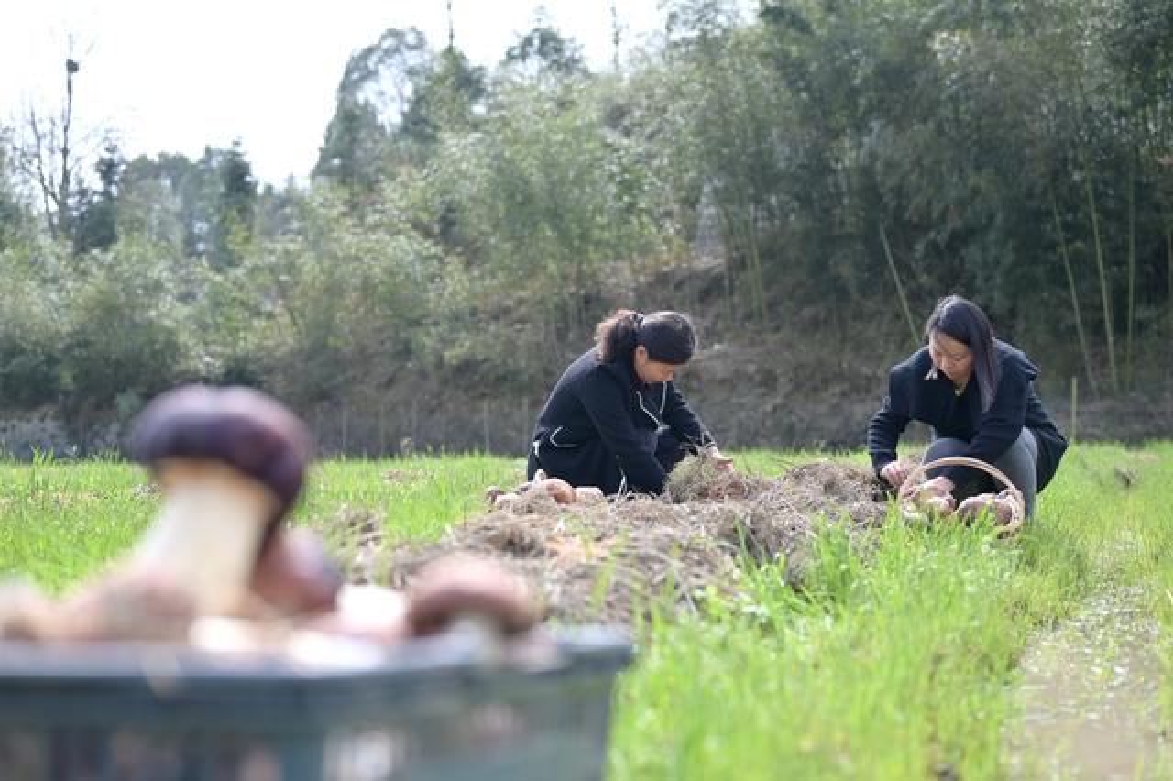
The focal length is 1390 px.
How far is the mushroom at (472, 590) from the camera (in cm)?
164.4
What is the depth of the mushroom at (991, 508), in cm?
552.7
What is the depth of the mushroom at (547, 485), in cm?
532.4
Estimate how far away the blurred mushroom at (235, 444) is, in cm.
165.3
